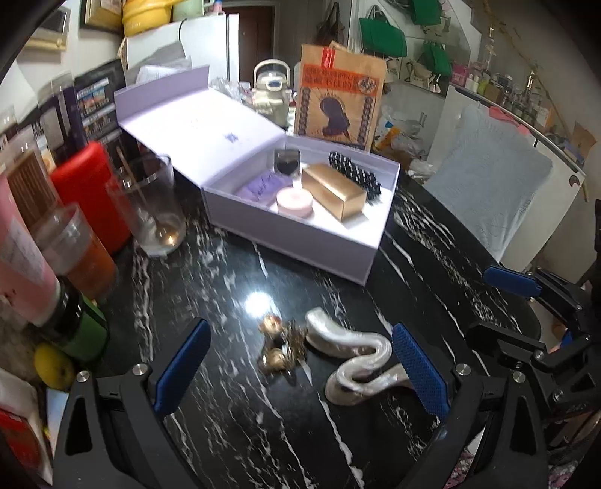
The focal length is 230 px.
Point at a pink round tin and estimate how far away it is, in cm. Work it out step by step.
Location: (295, 201)
Endpoints: (276, 202), (312, 203)
Apparent span = sqrt((312 - 276)**2 + (203 - 202)**2) = 36 px
Physical span ~ 4.9 cm
Distance from the camera = focal length * physical span / apparent span = 230 * 4.9 / 36 = 31.3 cm
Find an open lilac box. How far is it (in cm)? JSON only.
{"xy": [368, 256], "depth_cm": 22.1}
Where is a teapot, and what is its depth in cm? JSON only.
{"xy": [272, 90], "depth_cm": 46.0}
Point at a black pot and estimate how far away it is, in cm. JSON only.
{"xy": [287, 161], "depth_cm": 36.1}
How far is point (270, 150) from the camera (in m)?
0.372
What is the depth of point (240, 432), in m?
0.147
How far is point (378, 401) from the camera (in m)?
0.169
